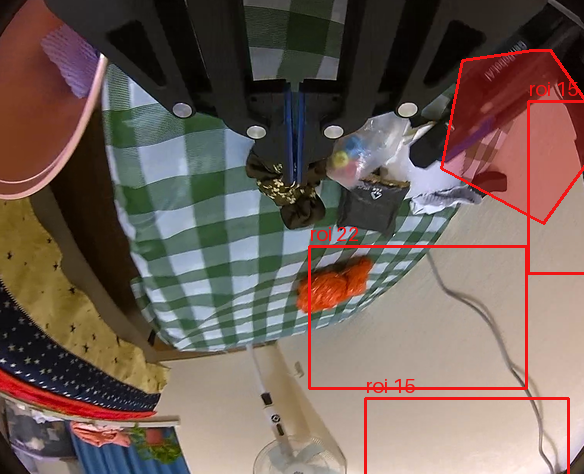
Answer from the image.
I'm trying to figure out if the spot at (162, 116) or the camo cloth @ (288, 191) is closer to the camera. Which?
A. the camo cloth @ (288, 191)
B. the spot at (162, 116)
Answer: B
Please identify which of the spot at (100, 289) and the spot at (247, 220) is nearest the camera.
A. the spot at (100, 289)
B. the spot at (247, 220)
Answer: B
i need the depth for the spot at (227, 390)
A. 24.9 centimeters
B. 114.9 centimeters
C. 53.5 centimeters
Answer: B
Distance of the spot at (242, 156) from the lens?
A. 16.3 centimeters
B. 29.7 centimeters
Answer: A
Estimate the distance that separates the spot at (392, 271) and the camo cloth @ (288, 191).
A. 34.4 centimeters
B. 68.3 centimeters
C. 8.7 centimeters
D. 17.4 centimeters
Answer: A
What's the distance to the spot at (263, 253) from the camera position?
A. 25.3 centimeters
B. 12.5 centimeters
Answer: A
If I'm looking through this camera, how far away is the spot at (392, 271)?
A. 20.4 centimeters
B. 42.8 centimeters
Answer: B
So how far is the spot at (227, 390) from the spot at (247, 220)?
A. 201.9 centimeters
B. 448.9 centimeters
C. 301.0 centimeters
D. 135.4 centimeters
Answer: D
